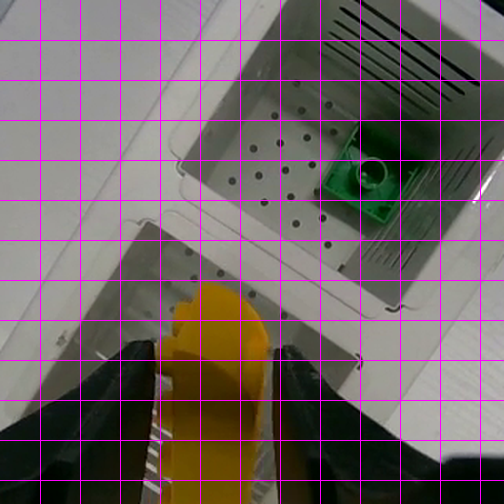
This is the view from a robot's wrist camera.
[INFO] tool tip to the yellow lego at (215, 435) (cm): 2.1
